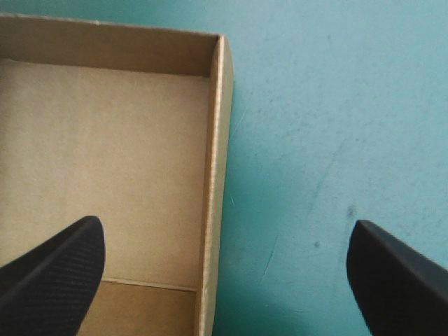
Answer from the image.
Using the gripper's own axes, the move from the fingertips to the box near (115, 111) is ninety-one millimetres to the left, two millimetres up and one hundred seventy-eight millimetres forward.
